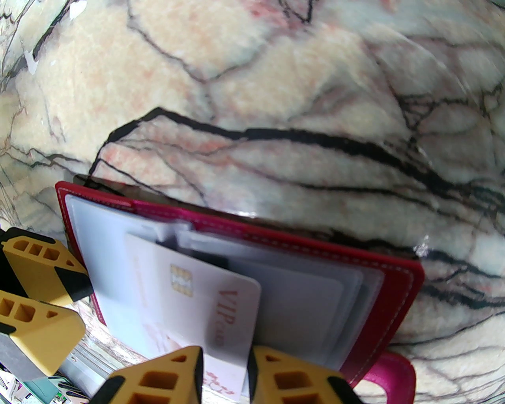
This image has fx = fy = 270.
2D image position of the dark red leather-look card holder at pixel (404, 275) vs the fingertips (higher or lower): higher
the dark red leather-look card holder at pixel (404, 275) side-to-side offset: right by 47 millimetres
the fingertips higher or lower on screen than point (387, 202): lower
